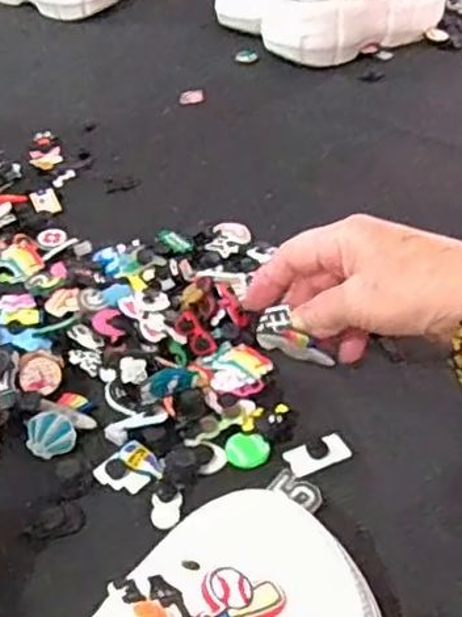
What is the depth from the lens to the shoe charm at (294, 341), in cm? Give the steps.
Edges: (273, 306), (328, 367)
True size across the view ≈ 4.7 cm
Apparent size = √((328 - 273)² + (367 - 306)²) = 82 px
Focal length ≈ 740 px
Distance from the camera = focal length × true size / apparent size = 740 × 4.7 / 82 = 42.4 cm
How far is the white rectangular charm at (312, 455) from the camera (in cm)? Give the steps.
Edges: (288, 467), (346, 443)
True size across the view ≈ 3.3 cm
Apparent size = √((346 - 288)² + (467 - 443)²) = 63 px
Distance from the camera = focal length × true size / apparent size = 740 × 3.3 / 63 = 38.8 cm
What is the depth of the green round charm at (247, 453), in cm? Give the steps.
Edges: (224, 450), (271, 450)
True size across the view ≈ 2.5 cm
Apparent size = 271 - 224 = 47 px
Distance from the camera = focal length × true size / apparent size = 740 × 2.5 / 47 = 39.4 cm
